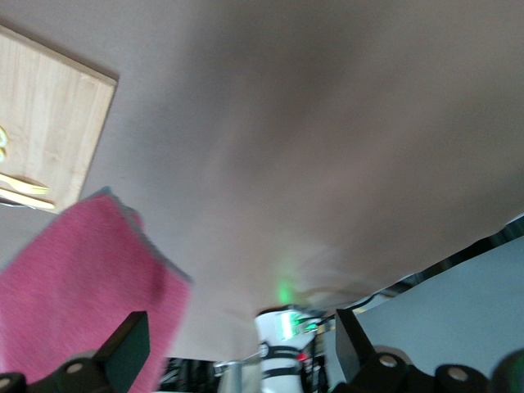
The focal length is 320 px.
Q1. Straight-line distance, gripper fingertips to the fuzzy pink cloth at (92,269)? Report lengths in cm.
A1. Roughly 10.7 centimeters.

